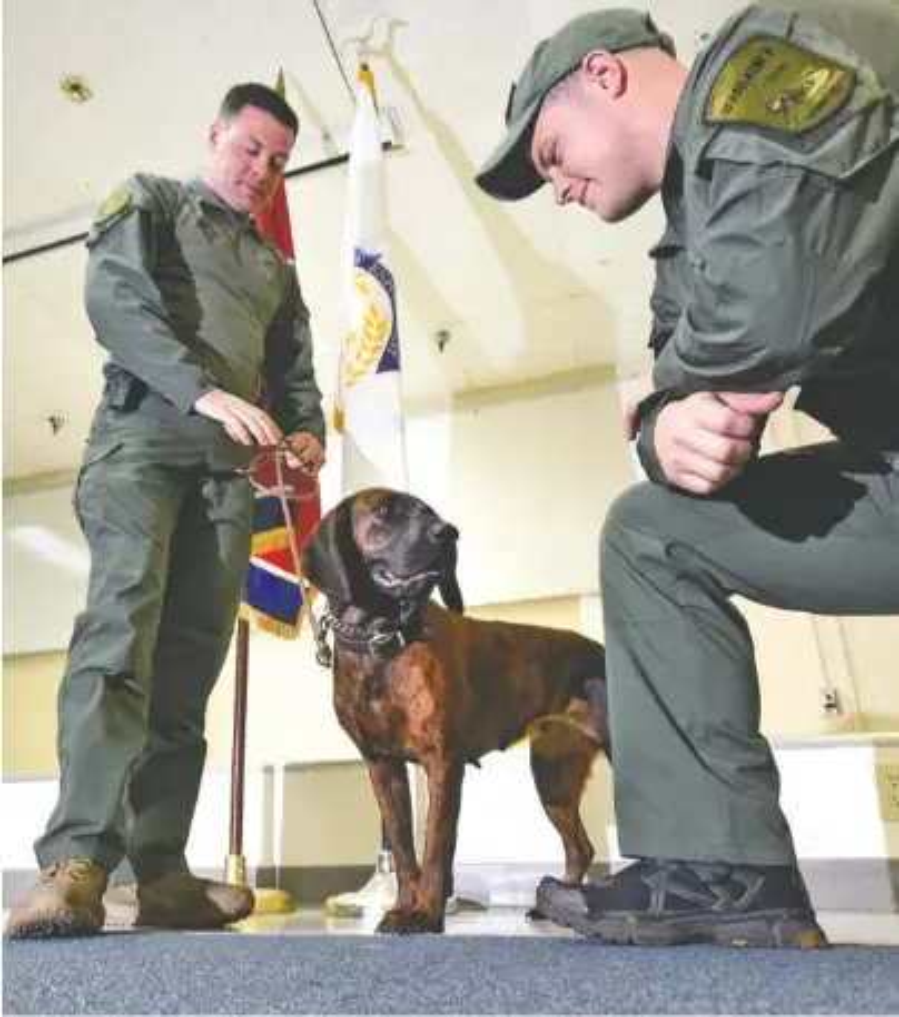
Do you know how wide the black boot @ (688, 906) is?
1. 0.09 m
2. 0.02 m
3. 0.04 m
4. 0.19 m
1
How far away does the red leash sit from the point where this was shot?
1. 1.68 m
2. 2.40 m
2
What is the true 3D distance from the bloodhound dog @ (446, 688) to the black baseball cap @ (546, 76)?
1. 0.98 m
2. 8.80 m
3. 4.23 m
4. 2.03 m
1
